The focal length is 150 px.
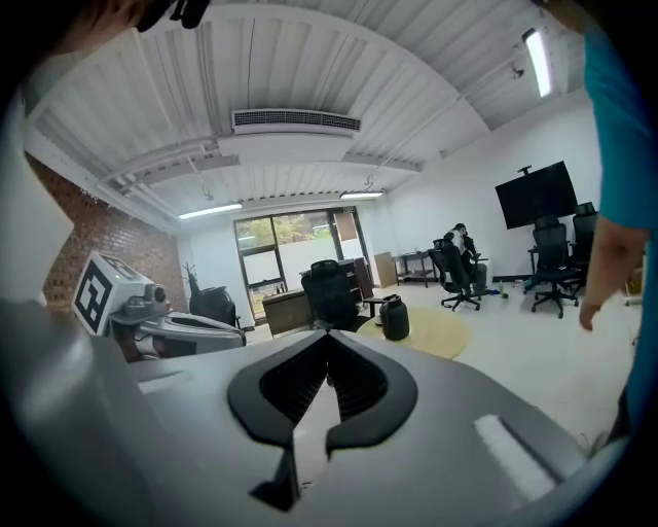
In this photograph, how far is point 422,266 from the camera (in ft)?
10.780

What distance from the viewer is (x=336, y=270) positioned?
1.623 m

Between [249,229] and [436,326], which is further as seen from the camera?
[249,229]

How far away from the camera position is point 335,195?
4.081 m

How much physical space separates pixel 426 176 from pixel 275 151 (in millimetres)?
3425

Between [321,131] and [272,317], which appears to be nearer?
[321,131]

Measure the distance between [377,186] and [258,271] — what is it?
3.967m

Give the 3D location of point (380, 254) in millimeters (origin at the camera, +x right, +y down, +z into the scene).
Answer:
(1505, -126, 4317)

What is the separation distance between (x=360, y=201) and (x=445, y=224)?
8.110 feet

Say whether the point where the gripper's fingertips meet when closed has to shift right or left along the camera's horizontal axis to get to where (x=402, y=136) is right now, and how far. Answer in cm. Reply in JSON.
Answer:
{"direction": "right", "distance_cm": 126.9}

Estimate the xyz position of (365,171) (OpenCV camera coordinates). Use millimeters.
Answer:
(837, -1984, 3189)

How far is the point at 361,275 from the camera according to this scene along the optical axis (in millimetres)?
3113

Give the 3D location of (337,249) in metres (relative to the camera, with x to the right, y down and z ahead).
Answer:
(0.265, -0.273, 4.413)

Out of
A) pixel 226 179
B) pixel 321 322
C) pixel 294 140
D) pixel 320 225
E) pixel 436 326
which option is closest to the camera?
pixel 436 326

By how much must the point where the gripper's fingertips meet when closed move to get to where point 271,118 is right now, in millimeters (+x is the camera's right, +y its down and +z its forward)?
(-552, -1440, 1065)

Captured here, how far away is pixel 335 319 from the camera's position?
146.4 centimetres

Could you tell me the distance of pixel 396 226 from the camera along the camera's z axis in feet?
14.203

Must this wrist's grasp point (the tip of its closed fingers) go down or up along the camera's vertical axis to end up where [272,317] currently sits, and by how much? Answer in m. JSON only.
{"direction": "down", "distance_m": 0.932}

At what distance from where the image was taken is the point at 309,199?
12.489ft

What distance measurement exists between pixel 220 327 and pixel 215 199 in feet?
12.083

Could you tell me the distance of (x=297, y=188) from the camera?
339.0cm

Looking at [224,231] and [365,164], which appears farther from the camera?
[224,231]

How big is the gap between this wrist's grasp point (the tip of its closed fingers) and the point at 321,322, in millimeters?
1177

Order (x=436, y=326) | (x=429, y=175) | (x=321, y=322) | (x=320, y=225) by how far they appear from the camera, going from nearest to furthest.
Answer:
(x=436, y=326) → (x=321, y=322) → (x=429, y=175) → (x=320, y=225)

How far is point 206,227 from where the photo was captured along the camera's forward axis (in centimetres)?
312.1

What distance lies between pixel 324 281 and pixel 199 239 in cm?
342.2

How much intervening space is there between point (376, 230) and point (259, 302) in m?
3.820
